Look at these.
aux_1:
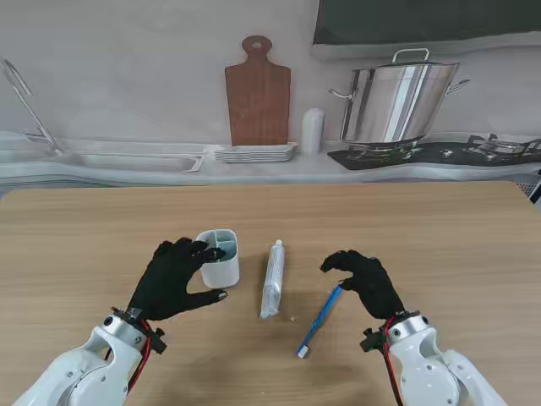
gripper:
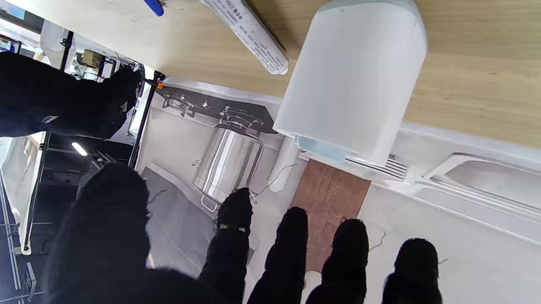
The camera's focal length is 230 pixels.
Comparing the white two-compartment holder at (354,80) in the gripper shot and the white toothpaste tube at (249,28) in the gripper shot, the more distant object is the white toothpaste tube.
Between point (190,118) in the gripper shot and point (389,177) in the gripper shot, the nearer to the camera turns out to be point (389,177) in the gripper shot.
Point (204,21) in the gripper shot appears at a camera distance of 31.8 cm.
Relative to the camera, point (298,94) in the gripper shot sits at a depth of 18.1 cm.
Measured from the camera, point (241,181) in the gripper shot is 71.6 cm away.
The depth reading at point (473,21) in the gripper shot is 15.8 cm.
